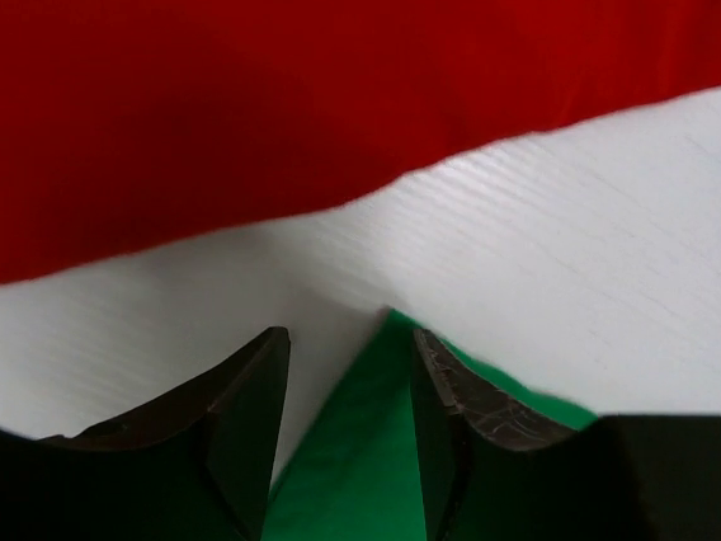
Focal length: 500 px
The depth of the red t-shirt located at [287, 88] is 0.095 m.
From the camera, pixel [679, 370] is more distant than pixel [59, 304] by 0.039 m.
Pixel [344, 473] and pixel [276, 433] differ in depth, and the closer of them is pixel [276, 433].
